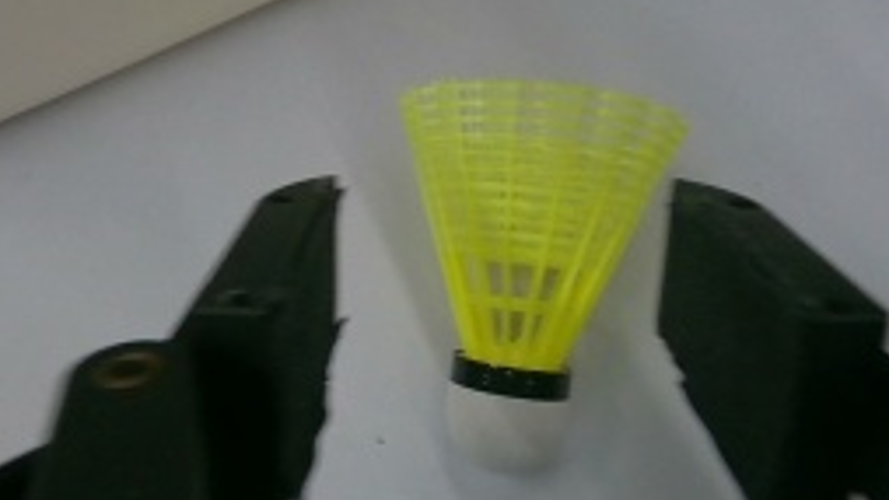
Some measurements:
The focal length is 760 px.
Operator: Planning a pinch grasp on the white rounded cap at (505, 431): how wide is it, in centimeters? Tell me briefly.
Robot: About 2.5cm across.
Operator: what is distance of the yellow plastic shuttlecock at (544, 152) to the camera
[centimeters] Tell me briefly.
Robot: About 15.9cm from the camera.
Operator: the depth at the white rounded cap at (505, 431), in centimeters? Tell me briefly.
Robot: Maybe 16.5cm.
